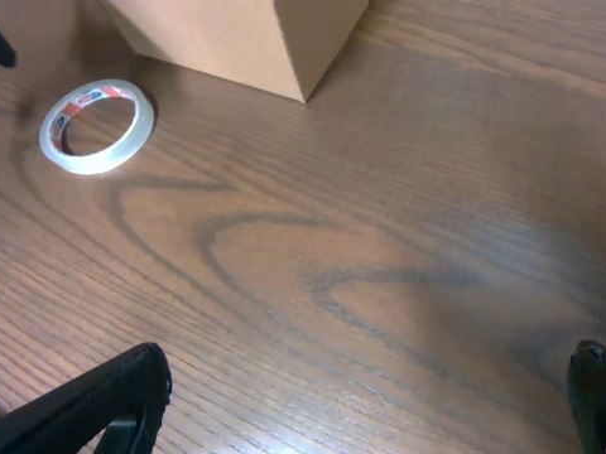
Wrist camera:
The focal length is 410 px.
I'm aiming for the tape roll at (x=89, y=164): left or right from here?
Left.
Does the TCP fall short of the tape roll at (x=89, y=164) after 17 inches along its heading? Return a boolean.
False
